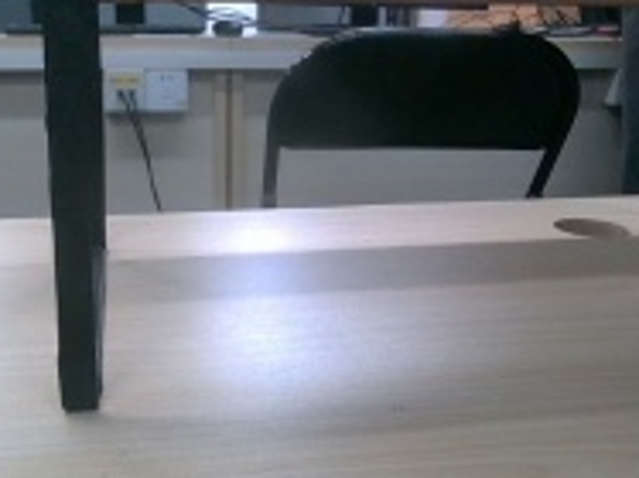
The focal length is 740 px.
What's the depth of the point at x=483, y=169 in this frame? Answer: 63.3 in
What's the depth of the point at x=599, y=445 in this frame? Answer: 10.0 in
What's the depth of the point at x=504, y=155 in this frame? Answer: 63.7 in
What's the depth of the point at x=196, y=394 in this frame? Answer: 10.7 in
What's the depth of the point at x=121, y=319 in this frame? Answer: 13.4 in
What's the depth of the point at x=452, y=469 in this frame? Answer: 9.1 in
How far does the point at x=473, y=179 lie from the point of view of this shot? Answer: 63.3 in
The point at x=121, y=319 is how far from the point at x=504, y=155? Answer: 54.3 in
